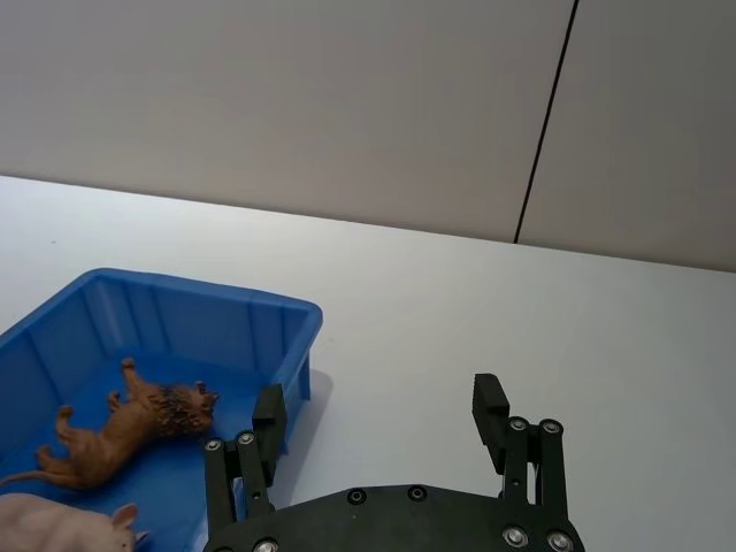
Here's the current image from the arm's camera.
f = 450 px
the point at (593, 514) vs the point at (222, 163) closest ... point at (593, 514)
depth reading for the point at (204, 33) (metres) ... 0.478
the point at (381, 434) range from camera (metres) ... 0.317
the point at (133, 231) or the point at (712, 413) nearer camera ... point at (712, 413)
